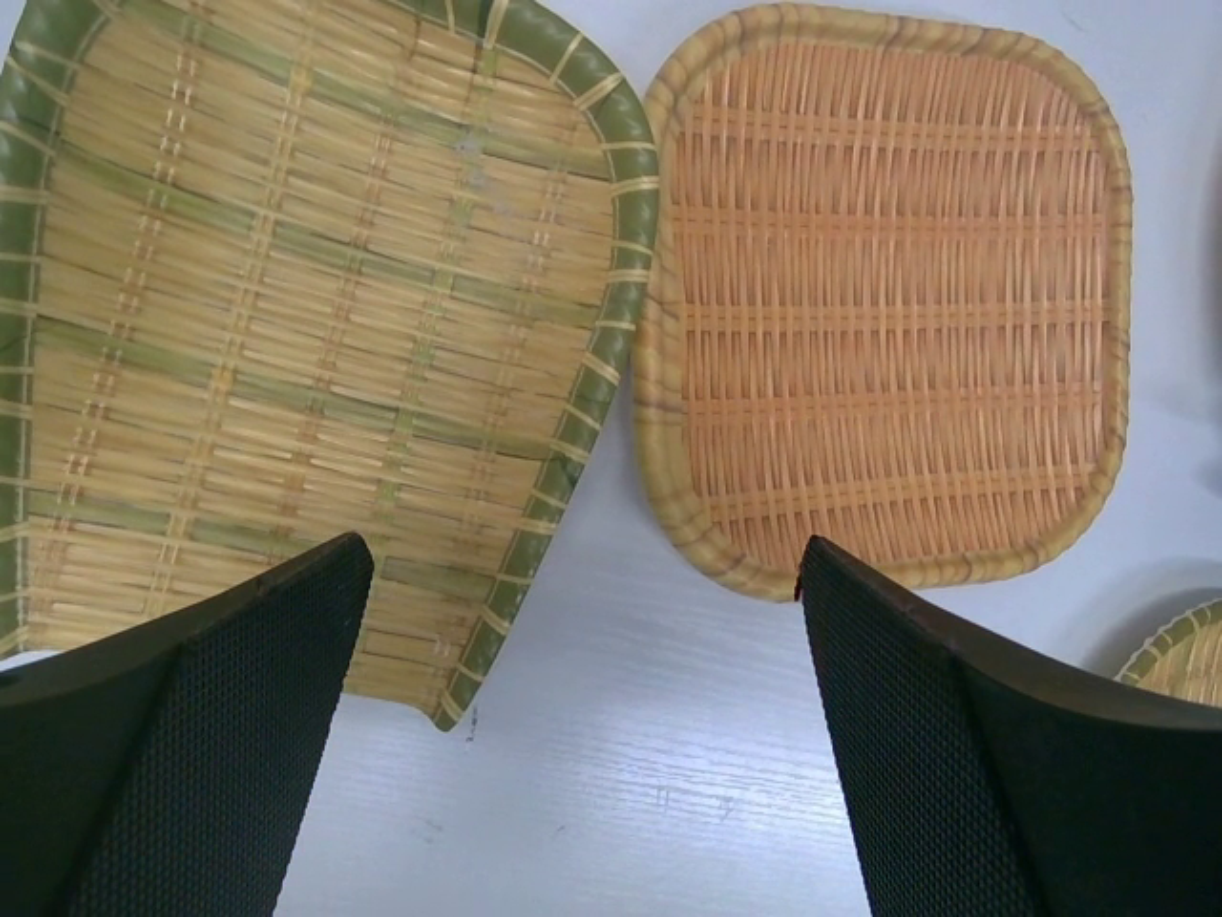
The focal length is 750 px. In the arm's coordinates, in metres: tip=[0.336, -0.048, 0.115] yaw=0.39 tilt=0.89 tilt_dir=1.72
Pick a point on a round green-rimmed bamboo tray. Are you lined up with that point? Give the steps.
Round green-rimmed bamboo tray: pixel (1177, 663)
Spot straight below the gripper: (519, 515)
Error right in the image ~ 0.281 m
Error up in the image ~ -0.069 m
Image right, in the arm's axes = (cos(yaw), sin(yaw)) = (cos(0.39), sin(0.39)) = (0.925, 0.380)
Image up, in the arm's axes = (-sin(yaw), cos(yaw)) = (-0.380, 0.925)
Move = error right * image right + error up * image up = 0.281 * (0.925, 0.380) + (-0.069) * (-0.380, 0.925) = (0.286, 0.043) m
Target = tip + move = (0.336, -0.048) + (0.286, 0.043) = (0.622, -0.005) m
Distance to move = sqrt(0.286**2 + 0.043**2) = 0.289 m
Lined up (within 0.02 m)? 0.289 >= 0.02, so no
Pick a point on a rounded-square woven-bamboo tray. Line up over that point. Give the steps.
Rounded-square woven-bamboo tray: pixel (881, 363)
Spot straight below the gripper: (519, 515)
Error right in the image ~ 0.132 m
Error up in the image ~ 0.051 m
Image right, in the arm's axes = (cos(yaw), sin(yaw)) = (cos(0.39), sin(0.39)) = (0.925, 0.380)
Image up, in the arm's axes = (-sin(yaw), cos(yaw)) = (-0.380, 0.925)
Move = error right * image right + error up * image up = 0.132 * (0.925, 0.380) + 0.051 * (-0.380, 0.925) = (0.103, 0.097) m
Target = tip + move = (0.336, -0.048) + (0.103, 0.097) = (0.439, 0.049) m
Distance to move = sqrt(0.103**2 + 0.097**2) = 0.141 m
Already lined up (within 0.02 m)? 0.141 >= 0.02, so no
